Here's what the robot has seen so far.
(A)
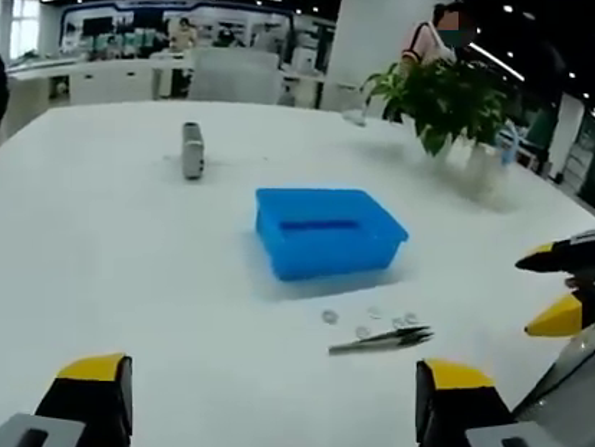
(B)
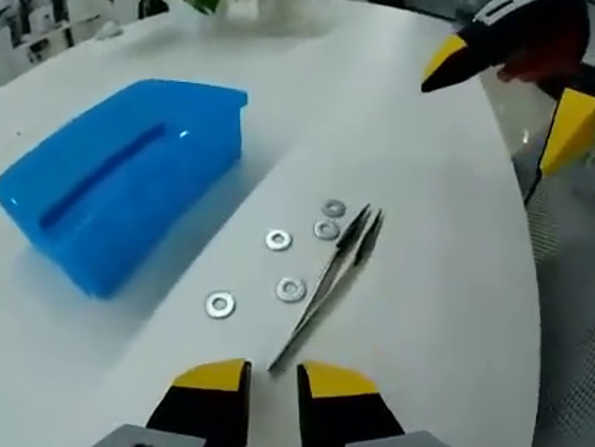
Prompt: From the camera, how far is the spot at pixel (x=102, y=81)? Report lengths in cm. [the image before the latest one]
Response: 188.8 centimeters

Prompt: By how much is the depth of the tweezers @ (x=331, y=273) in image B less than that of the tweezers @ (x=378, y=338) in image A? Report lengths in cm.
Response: 11.4 centimeters

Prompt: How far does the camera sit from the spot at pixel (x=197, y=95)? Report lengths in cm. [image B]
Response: 21.9 centimeters

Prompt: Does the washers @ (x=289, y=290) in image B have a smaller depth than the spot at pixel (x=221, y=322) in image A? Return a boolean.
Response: true

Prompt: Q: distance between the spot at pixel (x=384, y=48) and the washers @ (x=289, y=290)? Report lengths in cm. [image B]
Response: 55.7 centimeters

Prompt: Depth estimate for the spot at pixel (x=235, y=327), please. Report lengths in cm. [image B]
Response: 14.6 centimeters

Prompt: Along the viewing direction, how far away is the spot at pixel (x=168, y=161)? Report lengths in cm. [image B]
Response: 16.0 centimeters

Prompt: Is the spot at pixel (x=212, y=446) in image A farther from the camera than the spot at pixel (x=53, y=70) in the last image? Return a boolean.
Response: false

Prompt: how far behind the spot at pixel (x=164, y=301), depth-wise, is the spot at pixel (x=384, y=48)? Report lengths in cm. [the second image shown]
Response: 36.7 centimeters

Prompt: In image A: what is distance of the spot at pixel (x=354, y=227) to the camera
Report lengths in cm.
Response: 44.9 centimeters

